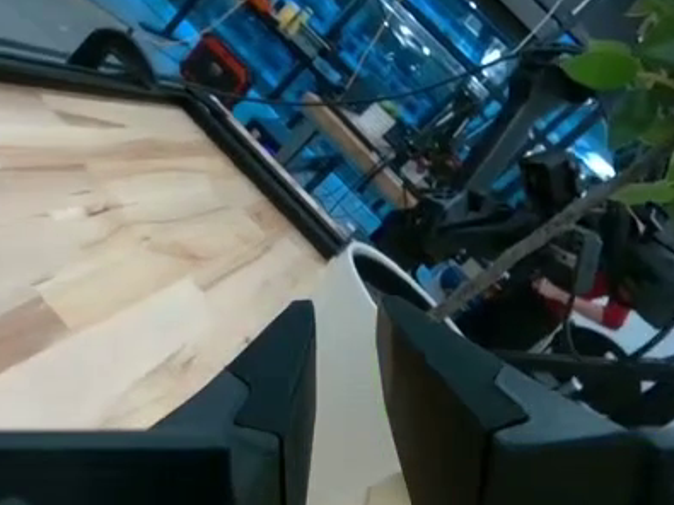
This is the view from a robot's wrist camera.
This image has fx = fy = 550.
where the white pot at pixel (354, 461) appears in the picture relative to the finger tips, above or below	below
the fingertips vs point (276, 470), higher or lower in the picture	higher
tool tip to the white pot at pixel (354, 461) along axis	14.7 centimeters
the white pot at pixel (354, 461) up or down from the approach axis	down
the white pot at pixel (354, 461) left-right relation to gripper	right
